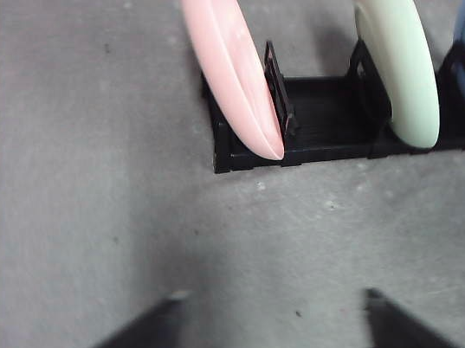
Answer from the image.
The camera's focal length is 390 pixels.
Prompt: How far forward of the tool tip is the pink plate near [235, 74], along the tool axis? Tell me briefly.
Response: Close to 7.3 inches.

Prompt: hand lined up w/ the pink plate near [235, 74] to within 1.1 inches? Yes or no?
Response: No

Prompt: How far does the hand need to go straight ahead to be even with the rack near [325, 117]? Tell me briefly.
Response: 14.6 inches more.

Prompt: Left or right: which way must the jaws travel to line up with the rack near [325, 117]? Tell me briefly.
Response: I'd say right.

